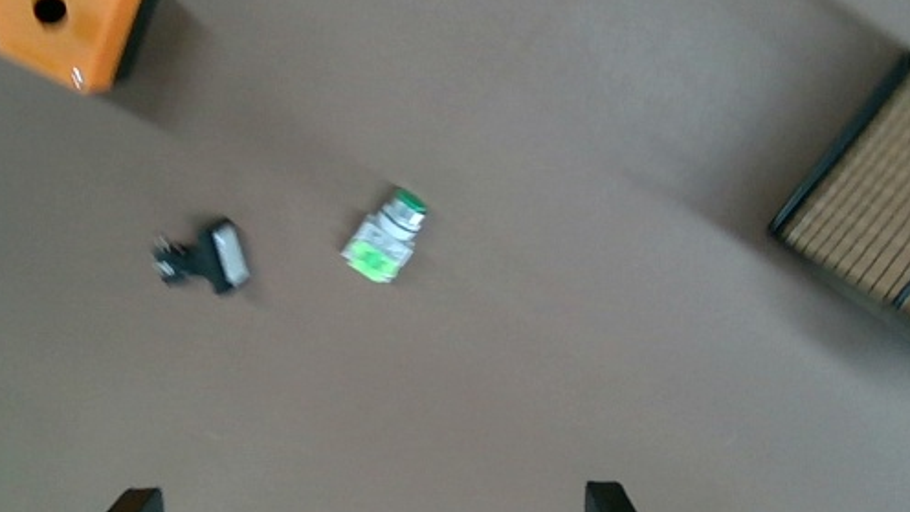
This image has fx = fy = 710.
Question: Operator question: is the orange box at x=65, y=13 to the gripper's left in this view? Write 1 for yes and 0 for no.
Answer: 1

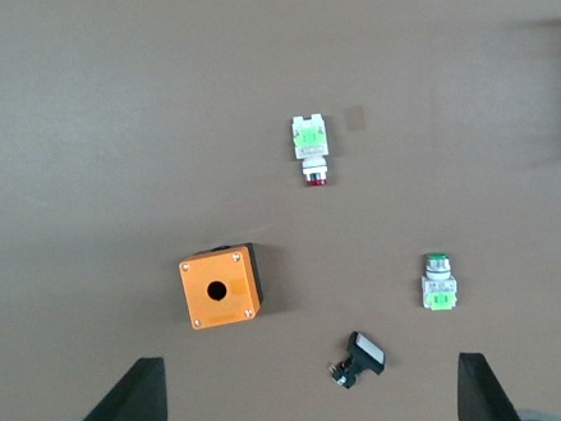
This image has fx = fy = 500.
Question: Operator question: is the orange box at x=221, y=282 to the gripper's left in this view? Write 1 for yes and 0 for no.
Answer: 1

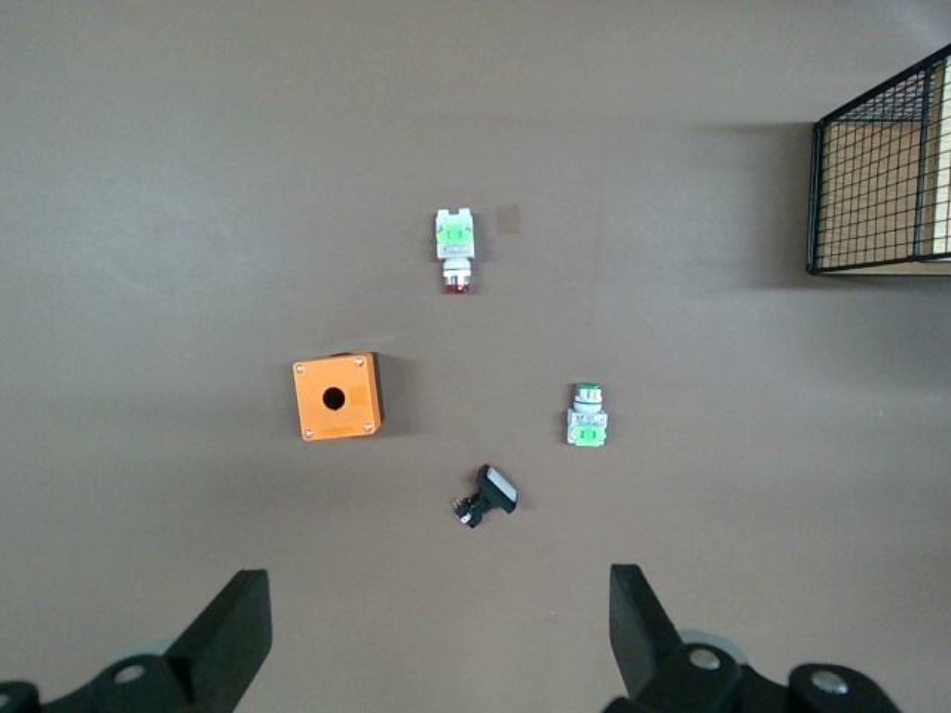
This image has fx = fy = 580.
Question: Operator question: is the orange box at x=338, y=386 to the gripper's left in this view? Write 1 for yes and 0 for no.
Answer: 1

